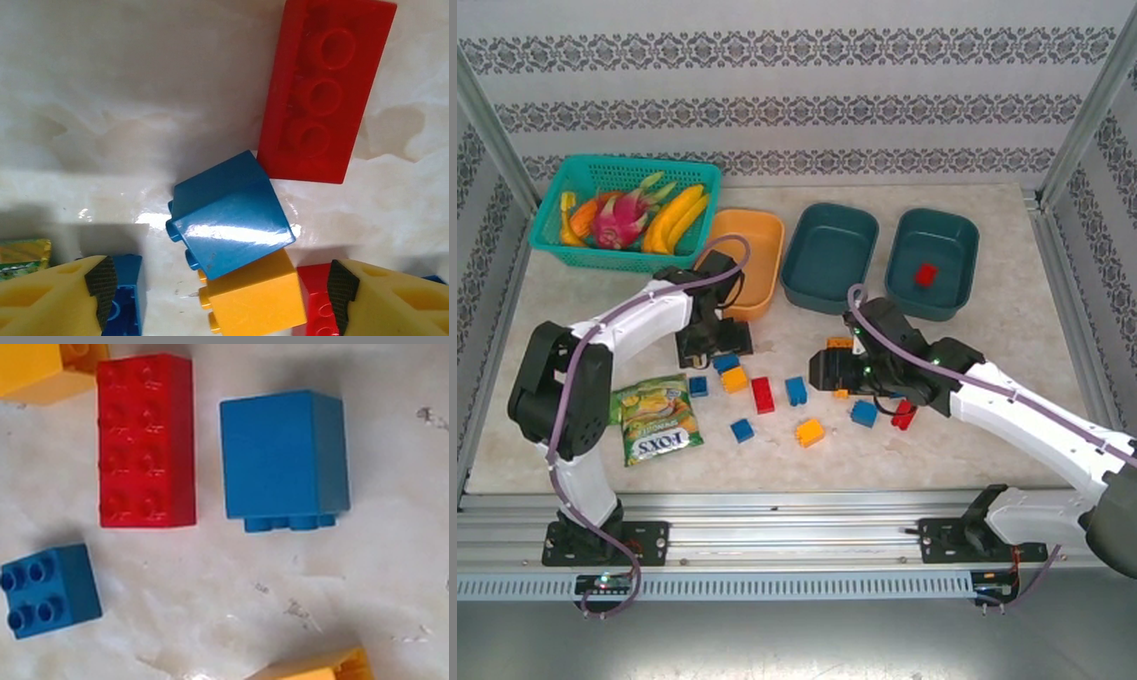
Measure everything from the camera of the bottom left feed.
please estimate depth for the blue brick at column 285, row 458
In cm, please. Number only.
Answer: 21.3
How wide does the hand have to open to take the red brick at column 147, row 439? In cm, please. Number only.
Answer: 3.6
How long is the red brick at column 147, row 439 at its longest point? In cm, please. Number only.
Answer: 6.3
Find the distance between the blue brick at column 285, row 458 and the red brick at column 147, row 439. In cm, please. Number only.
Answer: 6.2
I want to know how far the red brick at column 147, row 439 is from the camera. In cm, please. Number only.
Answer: 25.2
